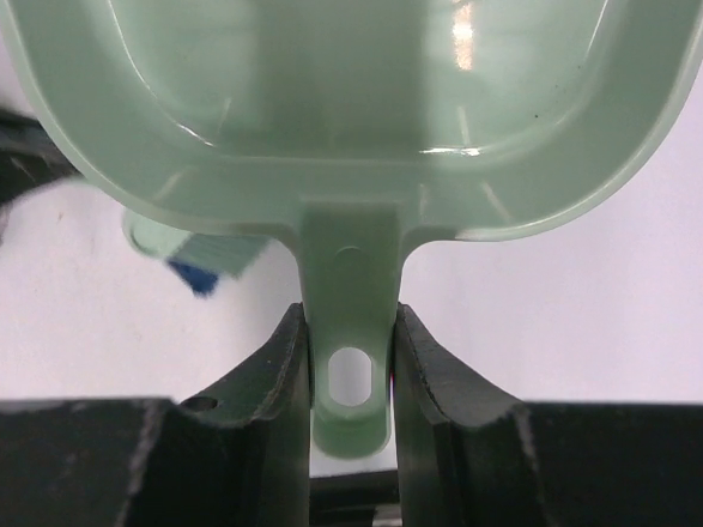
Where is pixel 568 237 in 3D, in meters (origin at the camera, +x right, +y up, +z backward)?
(0.157, 0.019, -0.335)

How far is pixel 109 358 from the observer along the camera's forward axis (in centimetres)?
40.3

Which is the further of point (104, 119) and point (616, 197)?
point (616, 197)

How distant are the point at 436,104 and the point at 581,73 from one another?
0.038m

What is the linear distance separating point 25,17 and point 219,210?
0.053 m

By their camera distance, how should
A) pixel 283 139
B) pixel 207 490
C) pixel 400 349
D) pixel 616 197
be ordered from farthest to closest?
pixel 616 197 → pixel 283 139 → pixel 400 349 → pixel 207 490

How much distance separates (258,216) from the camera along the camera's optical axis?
0.364 ft

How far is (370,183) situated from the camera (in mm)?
123

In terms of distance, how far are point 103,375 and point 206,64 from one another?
1.197 ft

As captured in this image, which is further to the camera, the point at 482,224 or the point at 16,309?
the point at 16,309

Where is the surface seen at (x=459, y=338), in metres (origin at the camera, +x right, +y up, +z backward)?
(0.082, -0.057, -0.354)

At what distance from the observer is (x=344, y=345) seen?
0.124 meters

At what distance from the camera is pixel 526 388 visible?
35.0 cm

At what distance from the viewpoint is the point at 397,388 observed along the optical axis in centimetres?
11.4

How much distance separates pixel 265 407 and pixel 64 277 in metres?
0.406

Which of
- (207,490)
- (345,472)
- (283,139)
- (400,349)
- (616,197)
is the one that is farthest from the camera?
(345,472)

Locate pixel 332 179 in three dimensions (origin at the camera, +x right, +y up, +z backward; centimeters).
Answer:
(-0.5, 2.2, -12.4)

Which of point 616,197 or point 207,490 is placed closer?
point 207,490

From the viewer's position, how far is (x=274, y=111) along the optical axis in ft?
0.418

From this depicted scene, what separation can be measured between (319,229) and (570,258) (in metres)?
0.279

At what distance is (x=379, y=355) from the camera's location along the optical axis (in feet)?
0.406

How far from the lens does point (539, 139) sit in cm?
12.6

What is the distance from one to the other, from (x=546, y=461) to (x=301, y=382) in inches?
2.74
